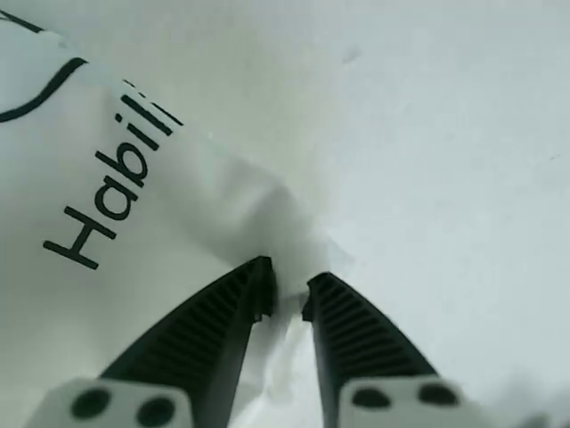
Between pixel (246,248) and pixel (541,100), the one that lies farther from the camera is pixel (541,100).
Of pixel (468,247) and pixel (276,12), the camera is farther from pixel (468,247).
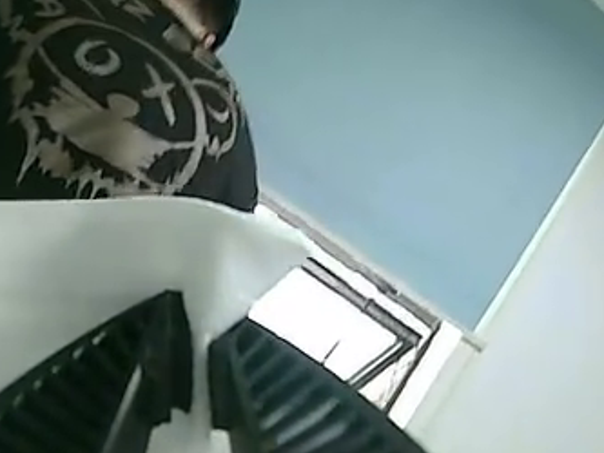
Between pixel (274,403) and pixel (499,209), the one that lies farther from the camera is pixel (499,209).
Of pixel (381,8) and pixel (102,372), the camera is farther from pixel (381,8).
